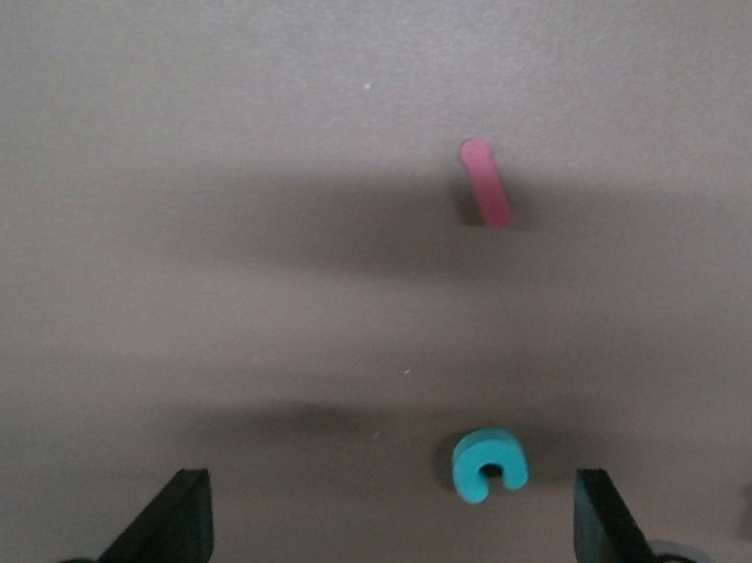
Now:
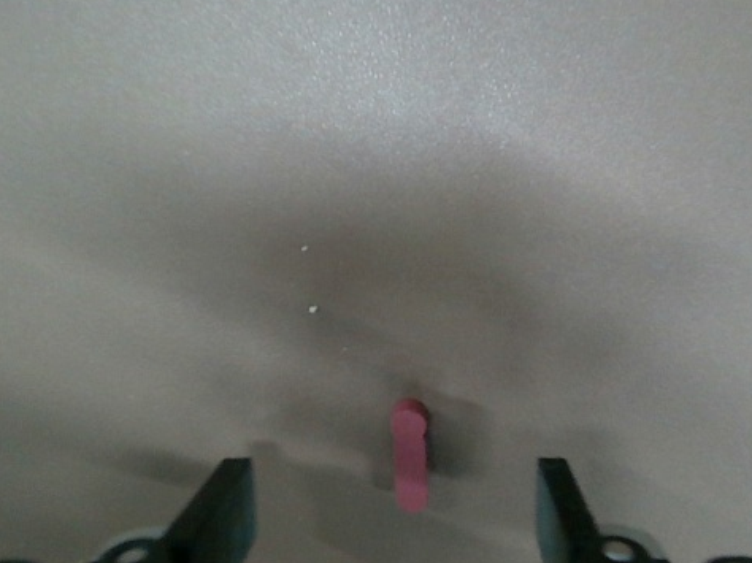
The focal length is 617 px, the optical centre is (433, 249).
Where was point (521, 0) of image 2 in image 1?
out of view
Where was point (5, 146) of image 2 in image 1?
[90, 33]
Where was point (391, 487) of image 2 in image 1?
[479, 222]
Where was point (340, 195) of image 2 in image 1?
out of view
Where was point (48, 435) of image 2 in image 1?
[195, 262]
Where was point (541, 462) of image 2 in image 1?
on the gripper
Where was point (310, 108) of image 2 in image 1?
out of view
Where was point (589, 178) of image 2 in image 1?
out of view
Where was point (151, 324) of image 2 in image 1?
[245, 143]
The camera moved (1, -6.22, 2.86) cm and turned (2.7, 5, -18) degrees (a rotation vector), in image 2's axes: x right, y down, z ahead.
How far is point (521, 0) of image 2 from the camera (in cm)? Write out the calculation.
Same point in image 1: out of view, so can't triangulate
Depth: about 14.8 cm
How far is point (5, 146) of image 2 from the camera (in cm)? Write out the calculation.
Same point in image 1: (90, 33)
Lens distortion: small
Without the rotation = (90, 33) rotated by (-2.7, -5, 18) degrees = (108, -51)
Shift in y = -51 - 146 = -197 px
Pixels from centre = -51 - 249 = -300 px
Depth = (focal length * move down - pixels from centre * move ahead) / shift = (617 * (-6.22) - (-300) * 2.86) / (-197) = (-3837.74 - (-858)) / (-197) = -2979.74 / (-197) = 15.1 cm
